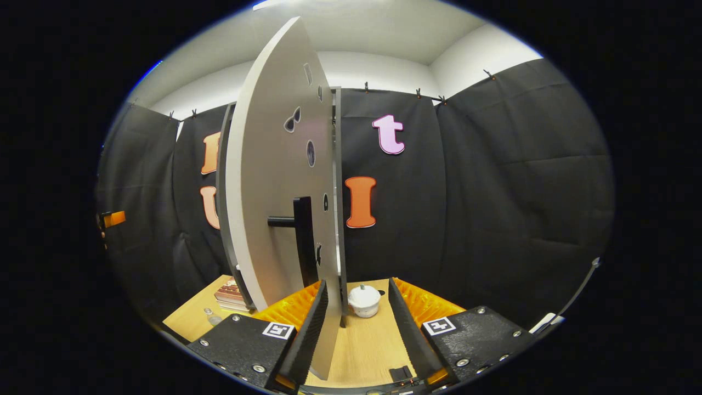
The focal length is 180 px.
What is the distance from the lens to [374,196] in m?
0.943

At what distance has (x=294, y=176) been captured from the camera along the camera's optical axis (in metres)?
0.187

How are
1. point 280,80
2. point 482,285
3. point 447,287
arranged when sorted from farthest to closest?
point 447,287 > point 482,285 > point 280,80

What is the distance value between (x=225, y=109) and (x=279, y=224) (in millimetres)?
1261

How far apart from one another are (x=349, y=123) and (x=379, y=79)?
78.1cm

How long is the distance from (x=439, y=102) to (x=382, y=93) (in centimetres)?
46.6

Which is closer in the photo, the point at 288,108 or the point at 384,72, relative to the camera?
the point at 288,108

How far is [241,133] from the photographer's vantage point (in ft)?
0.308

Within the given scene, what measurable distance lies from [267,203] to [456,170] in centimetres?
108.5

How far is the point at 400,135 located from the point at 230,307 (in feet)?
4.250

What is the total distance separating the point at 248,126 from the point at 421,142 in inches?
41.90

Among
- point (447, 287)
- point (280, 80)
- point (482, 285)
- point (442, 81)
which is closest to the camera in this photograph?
point (280, 80)

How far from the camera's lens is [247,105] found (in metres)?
0.092

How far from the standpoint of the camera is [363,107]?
910 mm

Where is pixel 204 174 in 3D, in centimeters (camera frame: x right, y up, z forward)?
(-90.4, 18.7, 78.1)

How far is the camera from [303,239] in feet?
0.464

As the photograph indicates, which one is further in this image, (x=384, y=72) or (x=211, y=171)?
(x=384, y=72)

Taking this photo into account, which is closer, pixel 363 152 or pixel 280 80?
pixel 280 80

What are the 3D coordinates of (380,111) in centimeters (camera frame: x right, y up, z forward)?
(17.1, 62.2, 92.5)

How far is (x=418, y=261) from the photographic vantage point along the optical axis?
999 mm

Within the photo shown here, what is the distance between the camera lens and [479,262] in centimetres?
71.4

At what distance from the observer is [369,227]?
951 mm

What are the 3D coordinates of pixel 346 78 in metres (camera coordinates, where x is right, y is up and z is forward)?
(-0.043, 1.154, 1.119)
